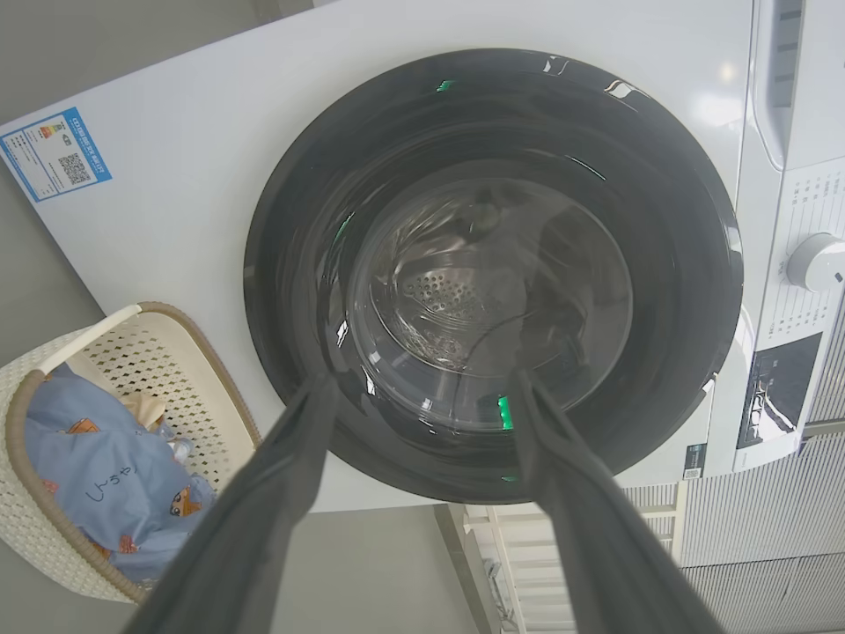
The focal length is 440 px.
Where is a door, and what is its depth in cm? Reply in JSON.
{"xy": [662, 221], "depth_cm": 36.4}
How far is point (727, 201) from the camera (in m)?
0.348
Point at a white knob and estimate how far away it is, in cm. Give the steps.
Pixel: (817, 261)
Opposite edges: (805, 289), (833, 235)
Size in the image = √((833 − 805)² + (289 − 235)²) = 61 px
Physical size ≈ 5.3 cm
Distance from the camera = focal length × physical size ÷ size in the image = 440 × 5.3 ÷ 61 = 38.2 cm
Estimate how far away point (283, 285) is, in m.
0.408
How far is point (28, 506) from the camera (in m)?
0.312
